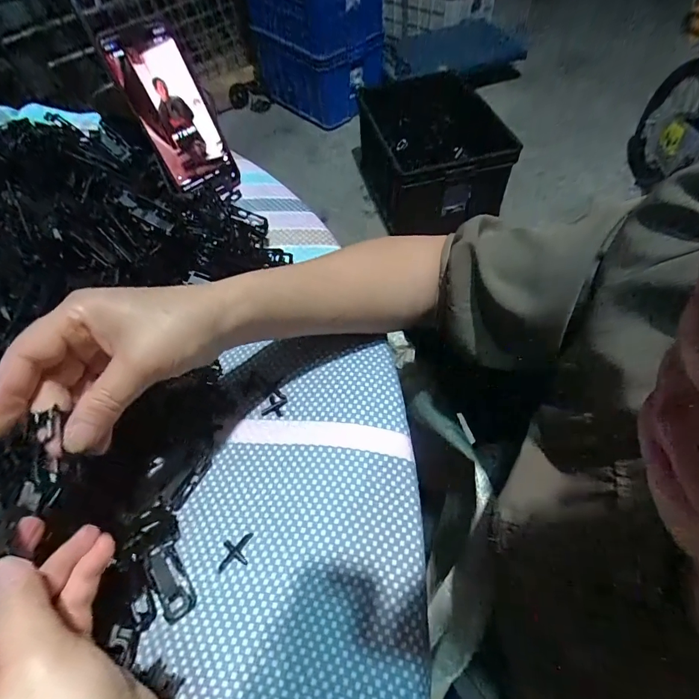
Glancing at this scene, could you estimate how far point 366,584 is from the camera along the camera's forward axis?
0.243 m

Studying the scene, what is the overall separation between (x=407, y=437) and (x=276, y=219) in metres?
0.279

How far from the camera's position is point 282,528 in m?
0.264

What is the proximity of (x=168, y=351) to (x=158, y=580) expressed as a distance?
152 mm

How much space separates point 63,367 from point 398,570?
225 mm

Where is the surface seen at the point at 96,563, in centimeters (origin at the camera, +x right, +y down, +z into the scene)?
(-12.4, 10.5, 19.7)

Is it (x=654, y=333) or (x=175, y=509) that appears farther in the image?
(x=175, y=509)

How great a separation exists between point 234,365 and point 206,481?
0.315 feet

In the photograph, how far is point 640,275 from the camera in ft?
0.692

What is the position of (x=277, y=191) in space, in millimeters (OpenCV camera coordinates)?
(-83, -183, 467)

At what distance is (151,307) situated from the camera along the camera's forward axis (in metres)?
0.213

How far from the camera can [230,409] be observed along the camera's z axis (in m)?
0.313

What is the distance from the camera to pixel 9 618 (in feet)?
0.520

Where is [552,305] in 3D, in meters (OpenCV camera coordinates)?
(0.135, -0.029, 0.268)

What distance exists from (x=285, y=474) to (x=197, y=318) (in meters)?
0.131

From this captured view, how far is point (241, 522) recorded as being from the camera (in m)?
0.268

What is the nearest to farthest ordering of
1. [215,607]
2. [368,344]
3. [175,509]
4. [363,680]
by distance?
[363,680]
[215,607]
[175,509]
[368,344]

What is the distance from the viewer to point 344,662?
224 millimetres

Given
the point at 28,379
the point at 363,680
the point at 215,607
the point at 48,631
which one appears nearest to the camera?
the point at 48,631

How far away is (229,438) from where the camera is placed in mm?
301

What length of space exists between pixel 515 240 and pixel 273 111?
8.193 feet

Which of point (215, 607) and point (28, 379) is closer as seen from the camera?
point (28, 379)
